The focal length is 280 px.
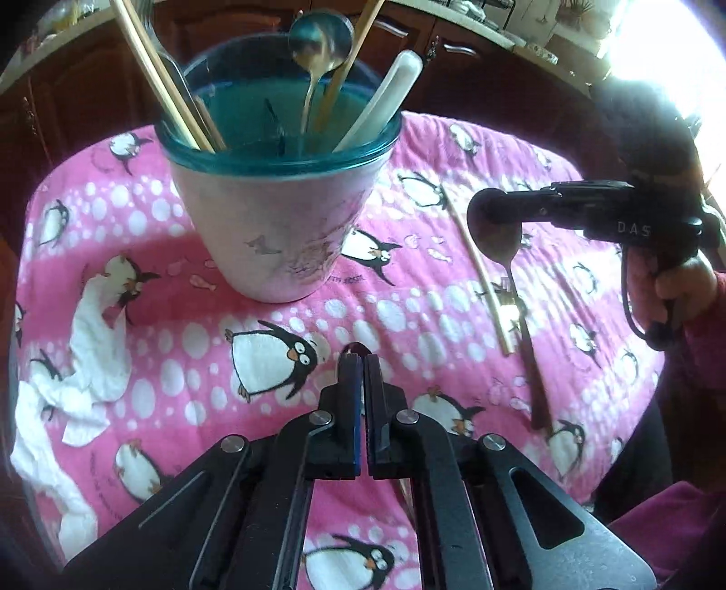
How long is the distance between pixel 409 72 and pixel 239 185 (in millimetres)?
90

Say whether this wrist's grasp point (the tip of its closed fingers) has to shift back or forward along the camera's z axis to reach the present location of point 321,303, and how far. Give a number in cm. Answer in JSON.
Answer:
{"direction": "forward", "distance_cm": 5.5}

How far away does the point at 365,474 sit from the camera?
5.19 inches

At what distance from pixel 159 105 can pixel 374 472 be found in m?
0.161

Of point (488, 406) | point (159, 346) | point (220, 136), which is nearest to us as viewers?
point (220, 136)

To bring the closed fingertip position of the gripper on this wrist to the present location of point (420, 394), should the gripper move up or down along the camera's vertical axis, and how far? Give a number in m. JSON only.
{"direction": "down", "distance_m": 0.026}

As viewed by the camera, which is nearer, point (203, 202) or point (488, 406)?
point (203, 202)

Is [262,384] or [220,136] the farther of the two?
[262,384]

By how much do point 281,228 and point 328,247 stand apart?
36mm

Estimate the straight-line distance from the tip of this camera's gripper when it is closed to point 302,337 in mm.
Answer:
53

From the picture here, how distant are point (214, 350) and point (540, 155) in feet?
1.691

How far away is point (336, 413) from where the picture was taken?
0.085 metres

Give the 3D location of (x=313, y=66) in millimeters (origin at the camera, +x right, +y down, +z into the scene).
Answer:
(-27, -139, 124)

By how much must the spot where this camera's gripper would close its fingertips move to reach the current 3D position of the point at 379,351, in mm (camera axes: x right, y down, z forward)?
(13, 0, 45)

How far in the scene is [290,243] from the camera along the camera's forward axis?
121mm

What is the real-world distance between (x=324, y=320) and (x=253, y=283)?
51 millimetres

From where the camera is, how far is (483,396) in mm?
172

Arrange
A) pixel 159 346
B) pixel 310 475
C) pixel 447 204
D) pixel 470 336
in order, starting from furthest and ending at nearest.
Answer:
pixel 447 204 > pixel 470 336 > pixel 159 346 > pixel 310 475

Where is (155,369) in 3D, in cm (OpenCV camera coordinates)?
(-12.3, 4.4, 13.2)

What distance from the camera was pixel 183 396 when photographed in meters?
0.130

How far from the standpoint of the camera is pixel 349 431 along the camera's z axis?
7.7cm

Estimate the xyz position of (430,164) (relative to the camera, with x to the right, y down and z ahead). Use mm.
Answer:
(81, -149, 285)

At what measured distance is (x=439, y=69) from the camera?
69.9 cm

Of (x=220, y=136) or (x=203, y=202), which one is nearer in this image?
(x=203, y=202)

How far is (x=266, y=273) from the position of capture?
0.142 meters

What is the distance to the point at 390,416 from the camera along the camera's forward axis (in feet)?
0.270

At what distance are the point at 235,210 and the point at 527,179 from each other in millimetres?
409
